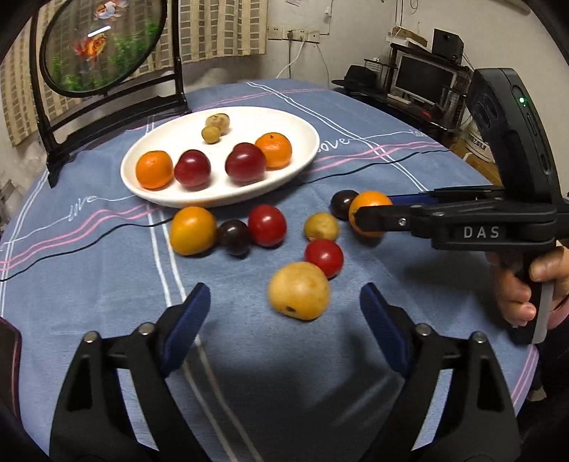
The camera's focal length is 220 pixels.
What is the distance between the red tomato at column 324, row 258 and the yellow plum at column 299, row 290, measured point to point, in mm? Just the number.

36

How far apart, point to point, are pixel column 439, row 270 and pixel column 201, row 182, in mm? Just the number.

246

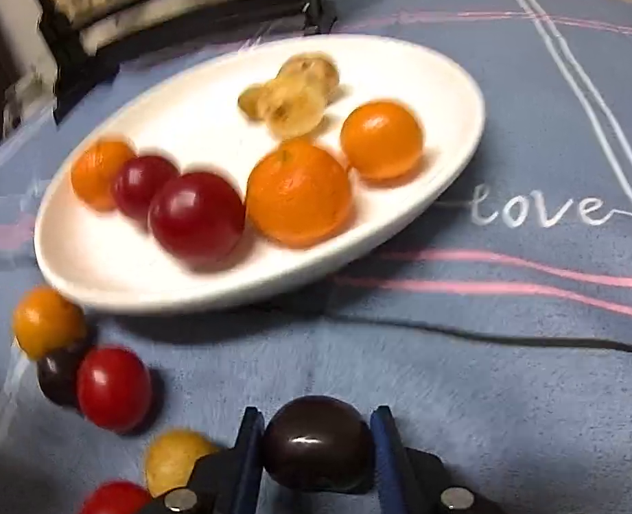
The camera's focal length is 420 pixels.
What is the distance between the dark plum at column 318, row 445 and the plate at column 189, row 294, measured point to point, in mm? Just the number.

63

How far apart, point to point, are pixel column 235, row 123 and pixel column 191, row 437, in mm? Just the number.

217

